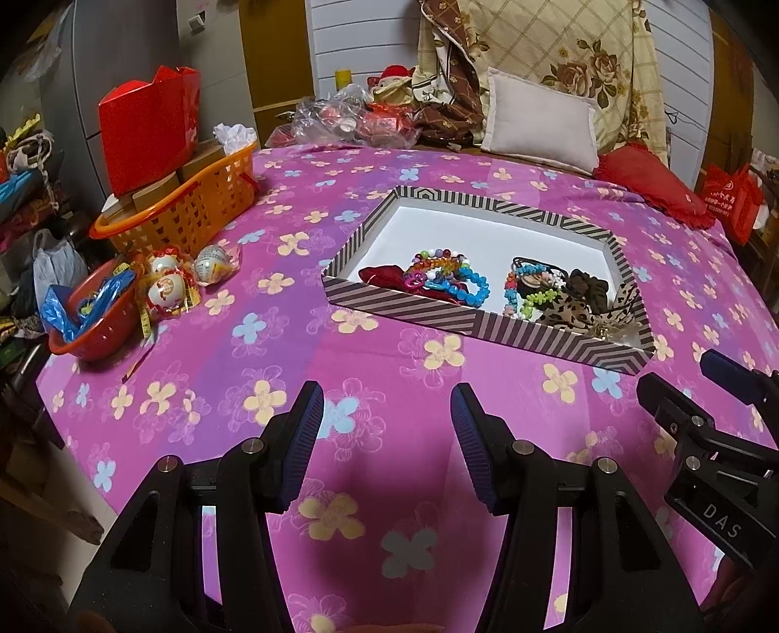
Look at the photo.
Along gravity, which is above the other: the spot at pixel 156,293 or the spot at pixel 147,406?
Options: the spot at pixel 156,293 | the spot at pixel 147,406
the spot at pixel 156,293
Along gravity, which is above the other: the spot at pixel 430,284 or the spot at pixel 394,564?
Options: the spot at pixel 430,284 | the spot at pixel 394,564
the spot at pixel 430,284
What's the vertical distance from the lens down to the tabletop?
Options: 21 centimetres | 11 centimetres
21 centimetres
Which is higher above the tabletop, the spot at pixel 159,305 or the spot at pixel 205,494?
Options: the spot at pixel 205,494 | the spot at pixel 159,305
the spot at pixel 205,494
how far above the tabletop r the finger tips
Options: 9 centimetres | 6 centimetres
9 centimetres
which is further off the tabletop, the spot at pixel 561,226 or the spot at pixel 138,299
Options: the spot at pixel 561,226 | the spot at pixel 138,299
the spot at pixel 138,299
